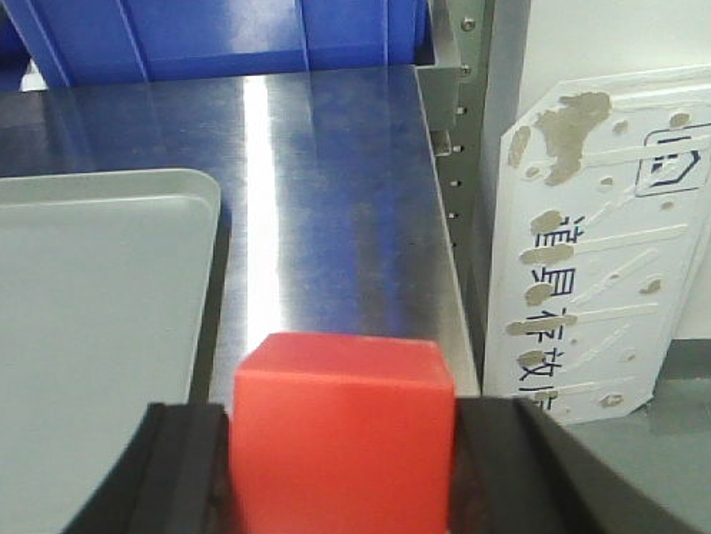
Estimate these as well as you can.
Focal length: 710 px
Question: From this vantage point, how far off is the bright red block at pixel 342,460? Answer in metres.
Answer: The camera is 0.101 m from the bright red block at pixel 342,460.

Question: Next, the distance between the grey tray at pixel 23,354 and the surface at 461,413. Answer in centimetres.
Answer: 32.0 cm

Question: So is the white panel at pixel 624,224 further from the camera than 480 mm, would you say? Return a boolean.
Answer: true

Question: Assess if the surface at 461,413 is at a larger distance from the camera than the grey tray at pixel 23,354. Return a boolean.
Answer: false

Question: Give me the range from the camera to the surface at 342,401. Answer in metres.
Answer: About 0.100 m from the camera.

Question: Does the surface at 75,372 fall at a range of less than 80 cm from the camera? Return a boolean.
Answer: true

